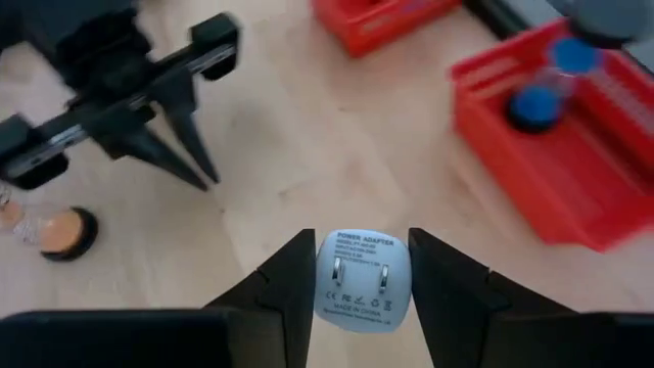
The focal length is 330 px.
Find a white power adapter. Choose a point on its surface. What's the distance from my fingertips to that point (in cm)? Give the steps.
Where the fingertips would meet: at (361, 242), depth: about 10.9 cm
White power adapter: at (364, 260), depth: about 9.3 cm
Forward = object depth - fingertip depth = 9.3 - 10.9 = -1.6 cm
Right of the fingertips: about -0.1 cm
Down from the fingertips: about 0.2 cm
Straight-line distance = sqrt(forward^2 + right^2 + down^2) = sqrt((-1.6)^2 + (-0.1)^2 + 0.2^2) = 1.6 cm
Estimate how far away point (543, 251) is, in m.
0.234
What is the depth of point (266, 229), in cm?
26.0
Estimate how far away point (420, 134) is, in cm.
28.1
